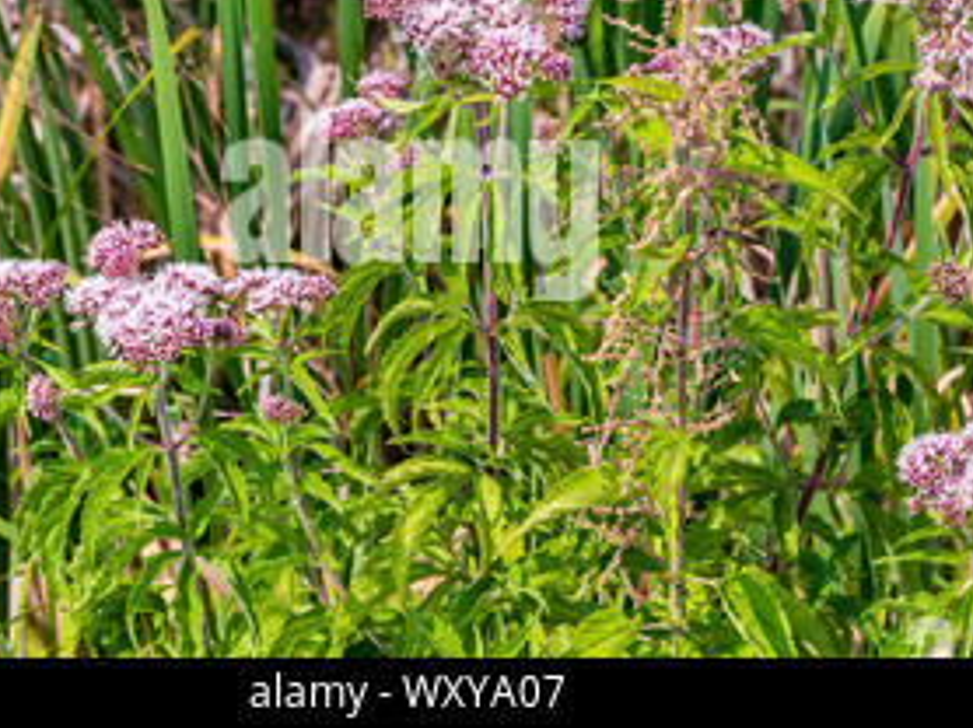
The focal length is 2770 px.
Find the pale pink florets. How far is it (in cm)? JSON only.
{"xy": [481, 8], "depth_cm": 104.5}
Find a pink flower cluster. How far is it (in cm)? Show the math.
Pixel: (173, 306)
Endpoints: (75, 316), (330, 281)
Size in the image = √((330 - 75)² + (316 - 281)²) = 257 px
Real size ≈ 9.7 cm
Depth = focal length · real size / size in the image = 2770 · 9.7 / 257 = 104.5 cm
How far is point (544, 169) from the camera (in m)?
1.071
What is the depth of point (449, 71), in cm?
106.0
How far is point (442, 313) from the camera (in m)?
1.068
